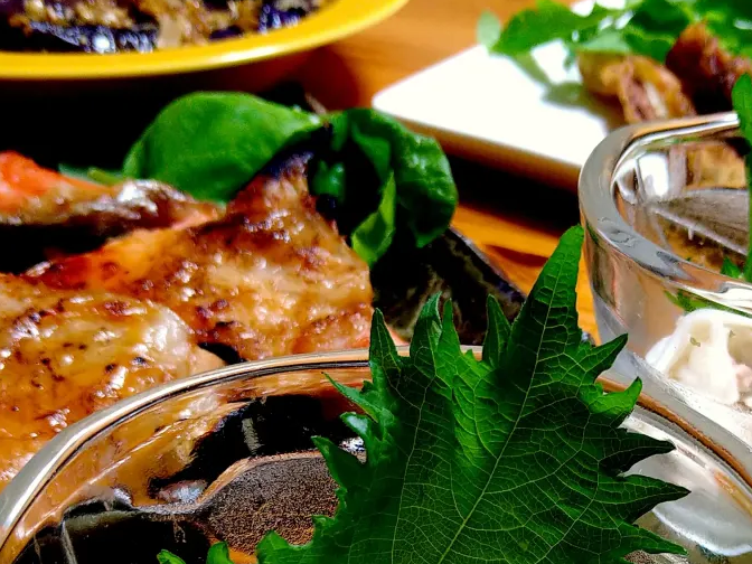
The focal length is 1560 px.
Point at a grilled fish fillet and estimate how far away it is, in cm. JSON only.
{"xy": [241, 275], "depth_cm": 36.9}
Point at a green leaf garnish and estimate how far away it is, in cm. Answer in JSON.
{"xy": [492, 463], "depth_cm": 24.6}
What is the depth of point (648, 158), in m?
0.362
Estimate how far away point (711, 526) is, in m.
0.246
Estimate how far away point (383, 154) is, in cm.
42.5
